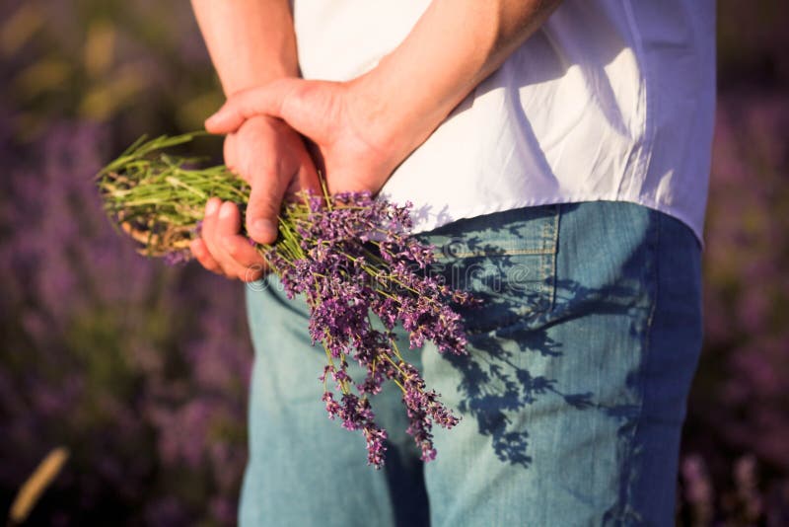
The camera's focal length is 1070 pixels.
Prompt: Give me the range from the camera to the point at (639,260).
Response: about 86.0 centimetres

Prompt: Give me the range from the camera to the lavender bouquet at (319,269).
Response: about 87.9 centimetres

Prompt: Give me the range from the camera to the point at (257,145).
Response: about 94.6 centimetres

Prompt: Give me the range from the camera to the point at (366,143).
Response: about 88.5 centimetres

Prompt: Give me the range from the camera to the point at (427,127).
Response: about 87.3 centimetres

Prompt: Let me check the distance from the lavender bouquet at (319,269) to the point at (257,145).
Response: about 14.1 centimetres

